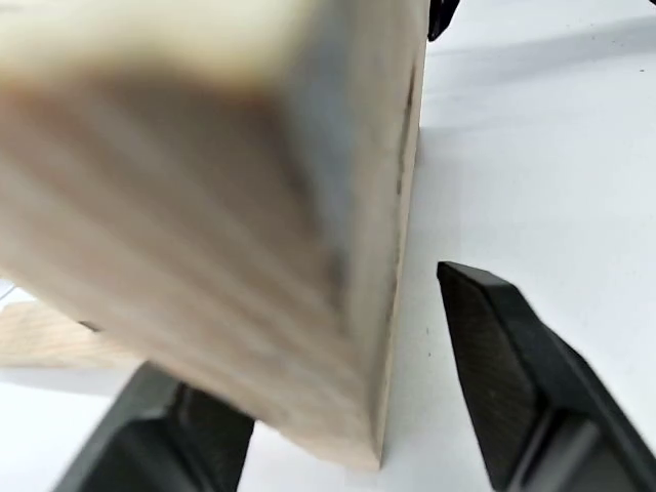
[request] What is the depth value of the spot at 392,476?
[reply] 11 cm
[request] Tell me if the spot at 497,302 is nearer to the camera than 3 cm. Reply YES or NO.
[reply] NO
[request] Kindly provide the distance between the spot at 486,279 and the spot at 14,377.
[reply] 24 cm
